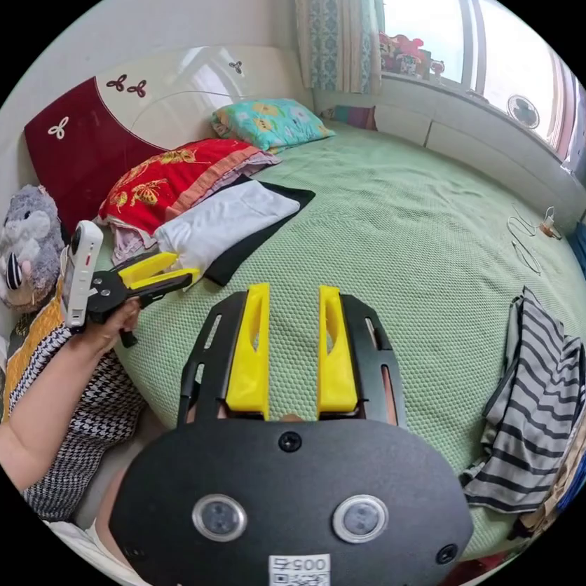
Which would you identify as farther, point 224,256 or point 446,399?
point 224,256

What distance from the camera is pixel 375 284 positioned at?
0.293 metres

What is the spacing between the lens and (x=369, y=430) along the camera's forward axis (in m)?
0.046

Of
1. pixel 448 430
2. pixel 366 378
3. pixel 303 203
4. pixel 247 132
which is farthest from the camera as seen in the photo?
pixel 247 132

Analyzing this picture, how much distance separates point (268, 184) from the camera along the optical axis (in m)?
0.485

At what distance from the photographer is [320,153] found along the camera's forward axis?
0.663 metres

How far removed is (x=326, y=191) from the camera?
1.554ft

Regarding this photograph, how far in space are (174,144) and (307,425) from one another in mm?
967

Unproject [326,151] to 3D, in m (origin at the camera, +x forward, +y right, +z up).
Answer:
(0.685, 0.136, 0.591)

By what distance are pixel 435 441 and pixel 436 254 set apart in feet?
1.075

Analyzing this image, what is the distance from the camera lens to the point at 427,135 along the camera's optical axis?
78.5 cm

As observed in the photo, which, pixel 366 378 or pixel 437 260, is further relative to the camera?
pixel 437 260

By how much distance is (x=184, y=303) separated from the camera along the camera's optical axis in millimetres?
309

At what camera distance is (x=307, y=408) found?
206 mm

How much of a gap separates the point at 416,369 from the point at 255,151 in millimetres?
749

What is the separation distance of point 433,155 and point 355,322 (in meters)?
1.277

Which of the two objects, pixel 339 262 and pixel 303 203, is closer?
pixel 339 262

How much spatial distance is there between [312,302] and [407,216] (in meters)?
0.329

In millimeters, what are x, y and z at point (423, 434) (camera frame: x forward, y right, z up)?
(174, 164, -179)

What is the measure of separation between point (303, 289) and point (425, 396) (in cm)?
23.2

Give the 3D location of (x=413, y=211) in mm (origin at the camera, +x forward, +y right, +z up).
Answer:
(400, 293, 200)

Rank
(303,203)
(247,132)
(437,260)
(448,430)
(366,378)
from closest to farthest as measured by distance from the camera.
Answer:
1. (366,378)
2. (448,430)
3. (437,260)
4. (303,203)
5. (247,132)

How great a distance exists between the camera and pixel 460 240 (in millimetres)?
346
